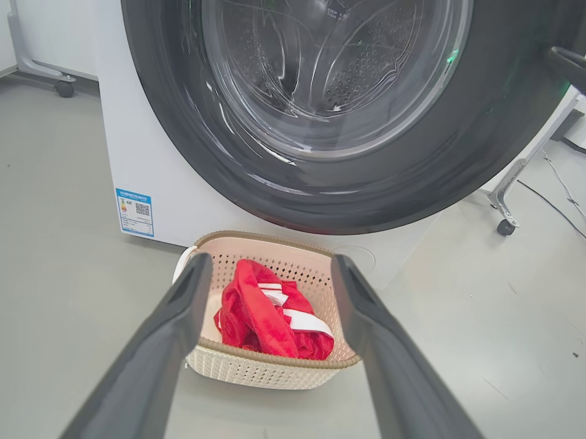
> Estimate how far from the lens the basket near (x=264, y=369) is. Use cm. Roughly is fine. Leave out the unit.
38
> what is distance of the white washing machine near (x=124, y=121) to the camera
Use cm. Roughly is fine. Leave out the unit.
46
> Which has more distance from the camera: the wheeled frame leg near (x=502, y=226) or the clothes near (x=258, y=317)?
wheeled frame leg
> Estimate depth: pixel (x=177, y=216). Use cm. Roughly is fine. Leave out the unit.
57
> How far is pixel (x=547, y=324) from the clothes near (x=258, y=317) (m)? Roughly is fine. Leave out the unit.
0.85
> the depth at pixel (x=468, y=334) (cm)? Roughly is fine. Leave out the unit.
70
